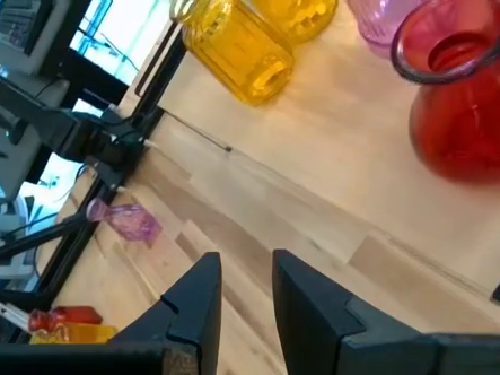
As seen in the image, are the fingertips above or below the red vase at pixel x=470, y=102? In the image, the fingertips are below the red vase at pixel x=470, y=102.
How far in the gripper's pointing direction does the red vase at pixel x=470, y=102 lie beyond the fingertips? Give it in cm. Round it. The red vase at pixel x=470, y=102 is 7 cm ahead.
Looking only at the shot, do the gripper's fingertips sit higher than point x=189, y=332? Yes.
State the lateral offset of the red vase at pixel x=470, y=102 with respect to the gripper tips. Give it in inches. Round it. From here, 4 in right.
